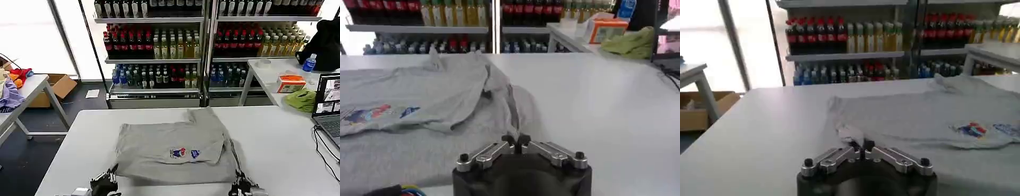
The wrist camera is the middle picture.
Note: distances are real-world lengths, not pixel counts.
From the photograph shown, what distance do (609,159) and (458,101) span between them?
10.51 inches

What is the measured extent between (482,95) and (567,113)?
0.558 ft

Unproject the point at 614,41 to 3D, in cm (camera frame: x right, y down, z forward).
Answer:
(38.2, -22.0, 64.8)

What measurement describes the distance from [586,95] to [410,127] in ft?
1.151

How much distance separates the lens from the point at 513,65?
507 millimetres

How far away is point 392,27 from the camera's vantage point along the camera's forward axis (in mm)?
1126

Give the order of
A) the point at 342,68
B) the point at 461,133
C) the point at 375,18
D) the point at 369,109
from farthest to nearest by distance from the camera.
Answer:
the point at 375,18, the point at 342,68, the point at 369,109, the point at 461,133

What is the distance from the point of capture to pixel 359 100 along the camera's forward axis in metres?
0.331

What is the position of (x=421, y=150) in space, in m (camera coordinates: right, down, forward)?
(-0.122, 0.066, 0.237)

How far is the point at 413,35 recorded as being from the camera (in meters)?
1.381

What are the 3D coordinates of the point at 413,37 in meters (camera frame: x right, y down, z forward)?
(-0.785, -0.505, 1.388)

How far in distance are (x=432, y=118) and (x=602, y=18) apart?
0.809 metres

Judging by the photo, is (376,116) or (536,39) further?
(536,39)

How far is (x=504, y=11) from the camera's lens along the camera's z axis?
120.3cm

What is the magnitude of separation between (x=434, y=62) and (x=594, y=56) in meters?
0.527

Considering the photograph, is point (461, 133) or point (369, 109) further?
point (369, 109)

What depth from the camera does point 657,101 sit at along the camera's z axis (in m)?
0.384

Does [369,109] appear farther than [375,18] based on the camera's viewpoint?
No

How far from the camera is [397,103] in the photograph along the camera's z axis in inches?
13.04

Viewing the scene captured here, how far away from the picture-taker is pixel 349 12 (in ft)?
3.595

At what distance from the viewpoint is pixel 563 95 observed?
0.384 m

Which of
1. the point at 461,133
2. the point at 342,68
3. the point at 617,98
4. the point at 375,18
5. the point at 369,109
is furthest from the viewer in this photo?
the point at 375,18

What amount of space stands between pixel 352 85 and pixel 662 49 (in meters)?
0.882
